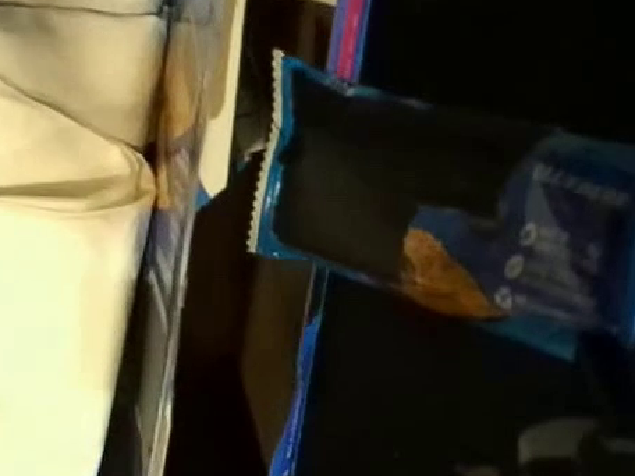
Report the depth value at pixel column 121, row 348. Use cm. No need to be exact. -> 39 centimeters
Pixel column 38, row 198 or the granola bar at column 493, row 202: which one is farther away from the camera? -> Pixel column 38, row 198
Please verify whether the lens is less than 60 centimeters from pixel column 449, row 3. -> Yes
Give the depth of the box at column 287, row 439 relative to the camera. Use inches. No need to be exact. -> 11 inches
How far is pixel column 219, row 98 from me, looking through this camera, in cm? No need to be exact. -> 24 centimeters
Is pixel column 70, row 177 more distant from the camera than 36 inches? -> No
